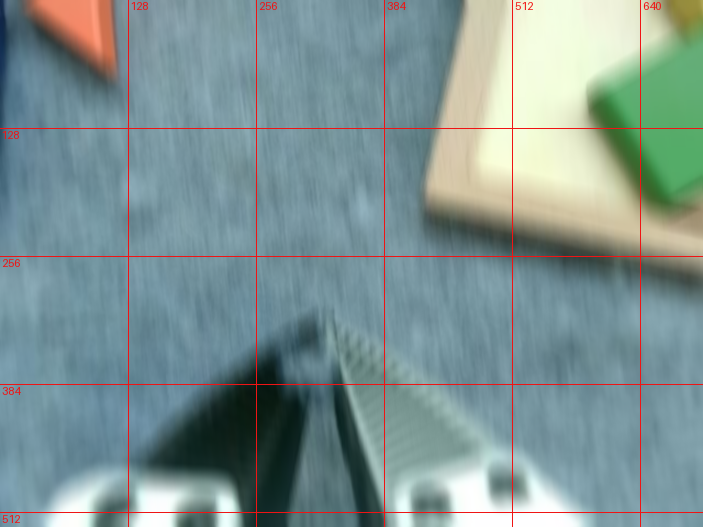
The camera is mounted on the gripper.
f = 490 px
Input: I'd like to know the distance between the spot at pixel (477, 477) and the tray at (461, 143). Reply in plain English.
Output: My estimate is 82 mm.
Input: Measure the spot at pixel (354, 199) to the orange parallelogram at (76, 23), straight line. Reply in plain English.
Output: It's about 87 mm.
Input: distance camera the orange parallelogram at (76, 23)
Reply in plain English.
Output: I'd estimate 131 mm.
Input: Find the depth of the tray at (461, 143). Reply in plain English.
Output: I'd say 127 mm.
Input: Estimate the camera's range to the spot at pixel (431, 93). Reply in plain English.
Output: The depth is 136 mm.
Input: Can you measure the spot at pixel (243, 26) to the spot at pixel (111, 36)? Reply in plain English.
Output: About 36 mm.
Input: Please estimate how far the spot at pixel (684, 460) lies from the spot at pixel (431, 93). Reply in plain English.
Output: Roughly 116 mm.
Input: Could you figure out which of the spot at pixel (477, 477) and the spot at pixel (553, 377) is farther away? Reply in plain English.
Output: The spot at pixel (553, 377) is the farther one.
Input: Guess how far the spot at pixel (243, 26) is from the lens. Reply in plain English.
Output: Roughly 139 mm.
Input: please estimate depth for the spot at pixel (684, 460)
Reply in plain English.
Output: It's 127 mm away.
